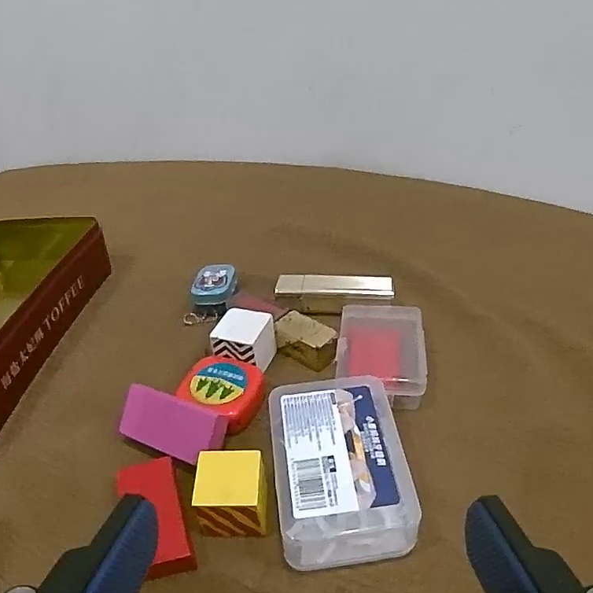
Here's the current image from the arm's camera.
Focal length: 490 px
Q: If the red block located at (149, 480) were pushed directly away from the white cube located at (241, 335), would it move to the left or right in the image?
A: left
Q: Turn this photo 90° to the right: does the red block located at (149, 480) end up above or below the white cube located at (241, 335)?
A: above
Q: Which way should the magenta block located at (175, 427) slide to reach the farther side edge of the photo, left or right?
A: right
